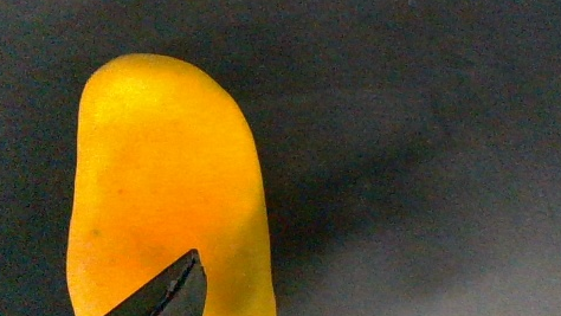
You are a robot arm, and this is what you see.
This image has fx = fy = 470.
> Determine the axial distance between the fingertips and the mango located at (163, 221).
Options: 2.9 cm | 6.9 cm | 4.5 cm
2.9 cm
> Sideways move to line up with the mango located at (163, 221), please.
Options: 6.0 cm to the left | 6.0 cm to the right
6.0 cm to the left
